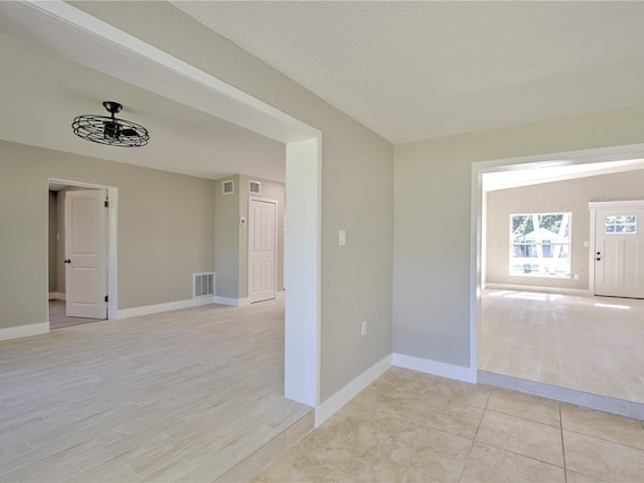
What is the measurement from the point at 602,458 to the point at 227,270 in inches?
223

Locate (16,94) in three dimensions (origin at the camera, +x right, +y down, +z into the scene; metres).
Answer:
(-2.47, -1.19, 2.73)

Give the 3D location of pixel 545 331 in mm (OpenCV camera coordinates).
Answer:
(3161, 1269, 4375)

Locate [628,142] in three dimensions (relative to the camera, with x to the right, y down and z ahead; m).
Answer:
(2.37, -0.77, 2.37)

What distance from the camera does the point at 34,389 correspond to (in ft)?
8.85

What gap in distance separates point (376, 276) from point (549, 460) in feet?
6.01

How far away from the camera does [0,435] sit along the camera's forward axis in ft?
6.75

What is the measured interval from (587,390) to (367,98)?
3.03m

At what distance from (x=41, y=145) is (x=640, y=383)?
704cm

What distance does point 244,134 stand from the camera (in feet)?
11.7

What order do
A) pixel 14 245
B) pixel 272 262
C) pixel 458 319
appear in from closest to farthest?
1. pixel 458 319
2. pixel 14 245
3. pixel 272 262

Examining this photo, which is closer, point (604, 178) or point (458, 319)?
point (458, 319)

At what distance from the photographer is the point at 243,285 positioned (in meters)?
6.15

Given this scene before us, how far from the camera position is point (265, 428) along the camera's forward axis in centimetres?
211

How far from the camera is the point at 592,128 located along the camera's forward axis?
2500 millimetres

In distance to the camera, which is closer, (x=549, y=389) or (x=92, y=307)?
(x=549, y=389)

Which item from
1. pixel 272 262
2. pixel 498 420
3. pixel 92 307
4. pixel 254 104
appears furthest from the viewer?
pixel 272 262

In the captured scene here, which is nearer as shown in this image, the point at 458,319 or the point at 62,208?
the point at 458,319

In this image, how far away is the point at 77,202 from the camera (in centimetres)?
524

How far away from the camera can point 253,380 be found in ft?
9.22

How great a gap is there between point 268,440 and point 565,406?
244cm

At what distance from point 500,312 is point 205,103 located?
5.80m

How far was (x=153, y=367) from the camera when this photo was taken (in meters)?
3.12
